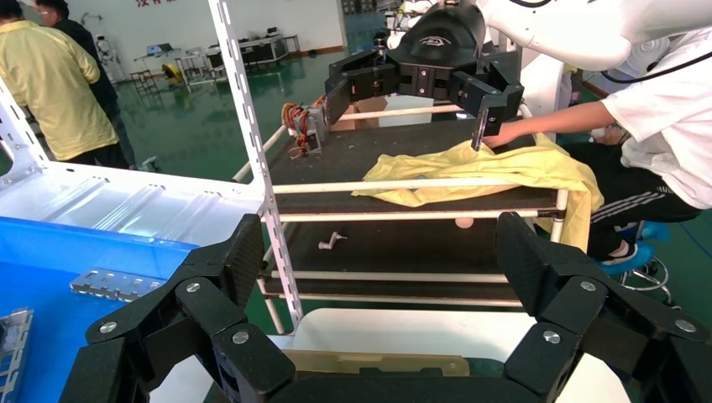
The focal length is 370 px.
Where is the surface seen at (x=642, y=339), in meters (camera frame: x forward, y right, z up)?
(0.093, 0.073, -0.034)

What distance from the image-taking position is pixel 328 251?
149.3cm

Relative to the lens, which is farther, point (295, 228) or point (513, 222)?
point (295, 228)

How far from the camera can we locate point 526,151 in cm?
104.7

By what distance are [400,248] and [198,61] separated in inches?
210.38

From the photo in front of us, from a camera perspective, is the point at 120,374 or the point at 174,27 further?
the point at 174,27

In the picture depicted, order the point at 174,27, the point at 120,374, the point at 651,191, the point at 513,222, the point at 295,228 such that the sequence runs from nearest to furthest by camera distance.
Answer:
the point at 120,374
the point at 513,222
the point at 651,191
the point at 295,228
the point at 174,27

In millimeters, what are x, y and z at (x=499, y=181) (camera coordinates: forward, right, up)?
(1005, 394, 67)

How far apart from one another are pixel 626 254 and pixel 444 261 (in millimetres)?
754

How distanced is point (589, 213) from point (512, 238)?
0.985m

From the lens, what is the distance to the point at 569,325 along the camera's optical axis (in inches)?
3.45

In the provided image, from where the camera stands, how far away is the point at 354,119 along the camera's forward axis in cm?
166.7

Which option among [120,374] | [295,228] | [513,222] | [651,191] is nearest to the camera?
[120,374]

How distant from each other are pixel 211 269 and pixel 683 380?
123 mm

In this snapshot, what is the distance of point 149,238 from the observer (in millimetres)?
461

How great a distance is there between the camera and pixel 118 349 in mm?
83

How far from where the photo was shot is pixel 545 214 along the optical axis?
102.7cm

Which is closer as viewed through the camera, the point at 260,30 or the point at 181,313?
the point at 181,313

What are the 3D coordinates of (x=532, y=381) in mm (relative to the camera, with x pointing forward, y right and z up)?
(72, 35, -35)

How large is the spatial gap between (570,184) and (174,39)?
6.036m

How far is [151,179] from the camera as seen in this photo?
707 millimetres

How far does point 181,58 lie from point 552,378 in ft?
21.150

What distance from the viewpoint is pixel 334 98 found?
0.889 feet
